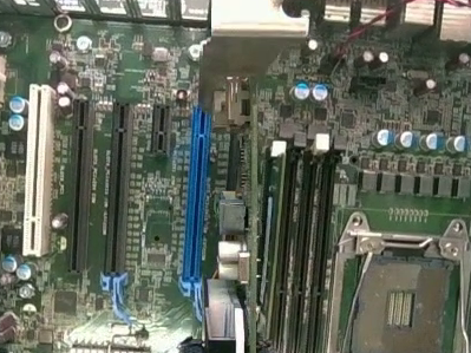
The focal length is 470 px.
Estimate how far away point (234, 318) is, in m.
0.136
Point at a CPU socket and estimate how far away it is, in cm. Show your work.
Position in the image: (399, 286)
Endpoints: (331, 306), (464, 313)
Size in pixels = sqrt((464 - 331)^2 + (313 - 306)^2) = 133 px
Actual size: about 7.5 cm
Depth = focal length * actual size / size in pixels = 470 * 7.5 / 133 = 26.5 cm
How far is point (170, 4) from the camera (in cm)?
21.7
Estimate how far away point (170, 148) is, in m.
0.246
